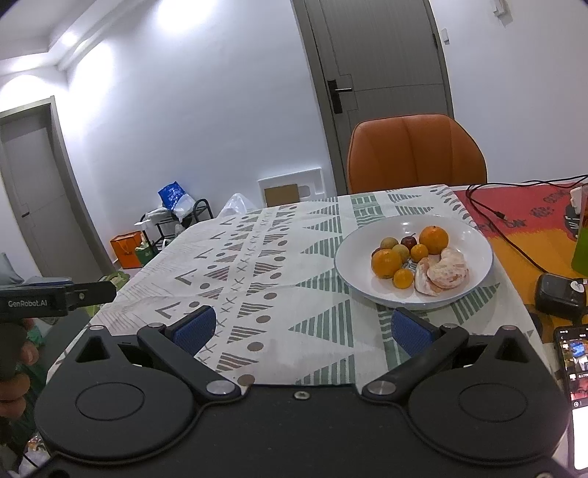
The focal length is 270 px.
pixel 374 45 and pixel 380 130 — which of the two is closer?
pixel 380 130

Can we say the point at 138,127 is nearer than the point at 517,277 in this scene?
No

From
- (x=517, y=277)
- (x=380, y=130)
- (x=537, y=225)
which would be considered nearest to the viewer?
(x=517, y=277)

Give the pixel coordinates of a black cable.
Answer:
[519, 249]

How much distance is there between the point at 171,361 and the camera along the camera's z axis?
63 millimetres

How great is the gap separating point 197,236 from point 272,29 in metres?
1.572

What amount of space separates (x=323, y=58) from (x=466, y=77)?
884 millimetres

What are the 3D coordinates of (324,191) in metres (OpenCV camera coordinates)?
(0.151, -0.350, 1.869)

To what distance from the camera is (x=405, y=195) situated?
1.893ft

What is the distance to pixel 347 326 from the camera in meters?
0.288

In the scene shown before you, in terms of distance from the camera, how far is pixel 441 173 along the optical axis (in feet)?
2.663

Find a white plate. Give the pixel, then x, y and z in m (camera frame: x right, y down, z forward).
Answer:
(474, 239), at (0.231, -0.004, 0.316)

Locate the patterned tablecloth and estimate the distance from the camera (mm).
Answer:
(279,265), 438 mm

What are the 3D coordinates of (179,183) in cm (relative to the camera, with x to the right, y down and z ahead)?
(-98.7, -47.8, 202.2)

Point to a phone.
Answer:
(575,368)

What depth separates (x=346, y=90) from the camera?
1543 millimetres

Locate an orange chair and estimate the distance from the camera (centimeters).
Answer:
[415, 154], 82.8 centimeters

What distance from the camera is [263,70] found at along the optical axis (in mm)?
1548

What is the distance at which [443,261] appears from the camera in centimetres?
30.6

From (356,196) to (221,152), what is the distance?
1.522 metres

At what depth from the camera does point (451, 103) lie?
1441mm

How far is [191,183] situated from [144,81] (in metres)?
0.970
